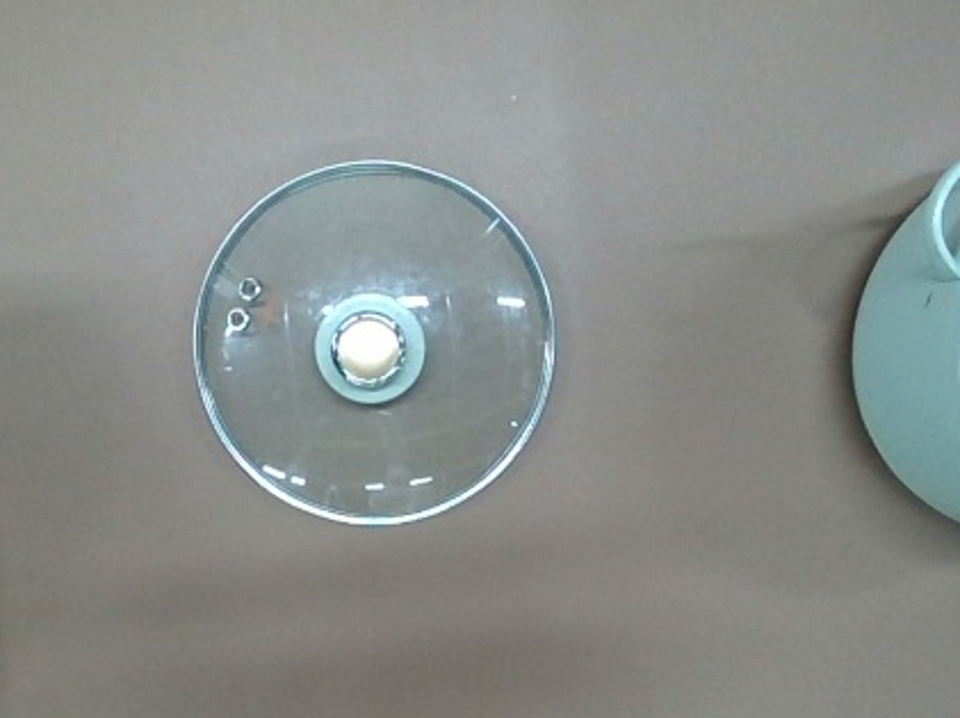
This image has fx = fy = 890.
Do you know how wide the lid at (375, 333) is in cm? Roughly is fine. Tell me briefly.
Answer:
I'd say 24 cm.
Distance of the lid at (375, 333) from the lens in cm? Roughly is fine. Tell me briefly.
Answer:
54 cm or so.
